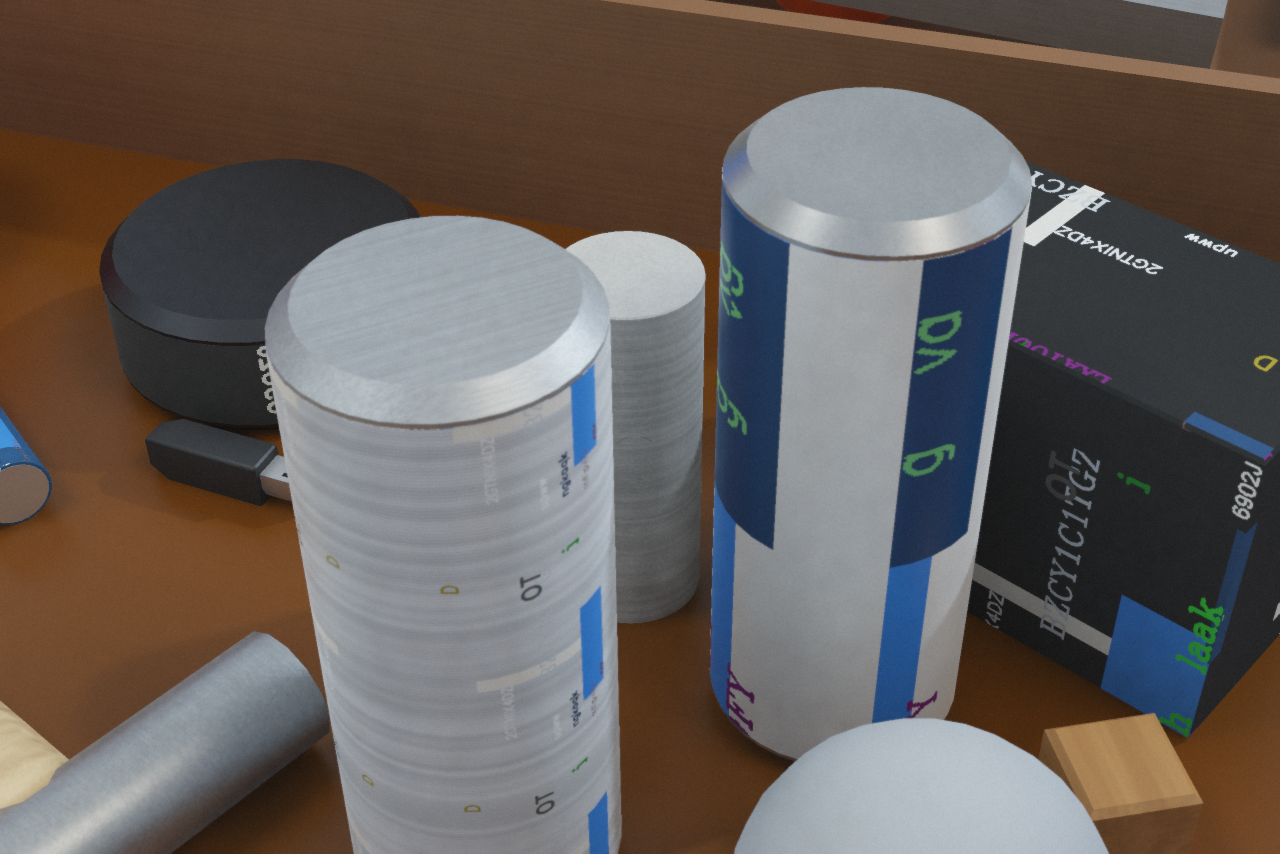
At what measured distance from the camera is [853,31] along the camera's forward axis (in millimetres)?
467

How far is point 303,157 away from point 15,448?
157 millimetres

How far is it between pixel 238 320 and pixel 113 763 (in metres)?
0.133

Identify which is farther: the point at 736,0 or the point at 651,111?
the point at 736,0

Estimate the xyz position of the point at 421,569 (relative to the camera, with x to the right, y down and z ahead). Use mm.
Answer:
(-33, 22, 272)

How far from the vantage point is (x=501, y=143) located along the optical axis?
52.2 centimetres

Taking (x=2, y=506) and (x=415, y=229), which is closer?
(x=415, y=229)

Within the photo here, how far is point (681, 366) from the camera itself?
36.3 cm

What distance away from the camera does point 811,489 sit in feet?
1.051

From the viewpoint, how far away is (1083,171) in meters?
0.469

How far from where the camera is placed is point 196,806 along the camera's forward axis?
1.131 feet

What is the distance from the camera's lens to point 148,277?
451 millimetres

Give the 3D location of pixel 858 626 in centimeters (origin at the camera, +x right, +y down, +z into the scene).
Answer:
(4.2, 3.8, 33.9)

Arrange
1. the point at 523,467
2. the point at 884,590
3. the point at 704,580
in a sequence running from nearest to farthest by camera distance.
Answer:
the point at 523,467, the point at 884,590, the point at 704,580

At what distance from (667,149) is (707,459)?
104 millimetres

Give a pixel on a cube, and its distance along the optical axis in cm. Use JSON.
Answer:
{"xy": [1127, 783], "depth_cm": 33.8}

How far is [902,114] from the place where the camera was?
31.4 centimetres

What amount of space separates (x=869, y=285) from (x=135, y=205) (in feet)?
1.055
